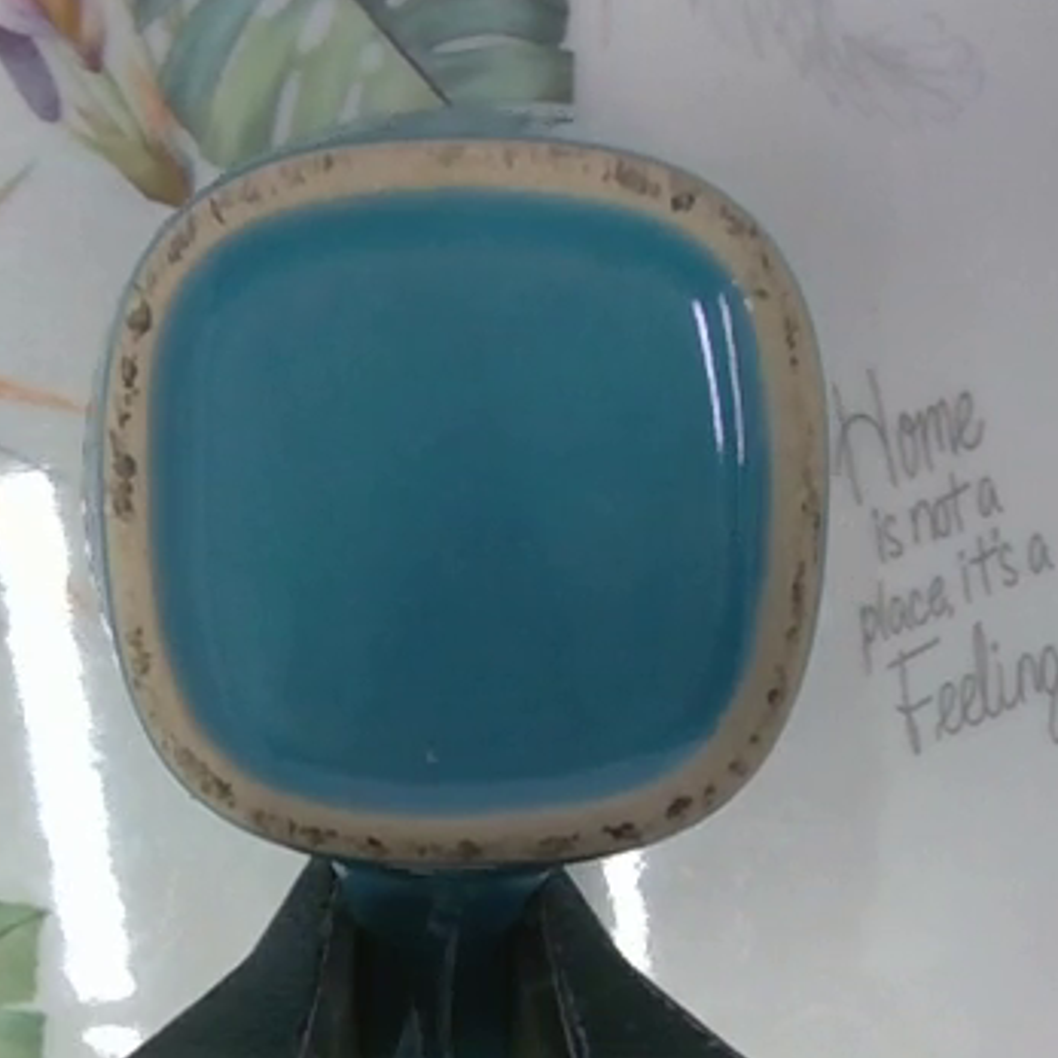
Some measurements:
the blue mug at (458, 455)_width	55 millimetres.
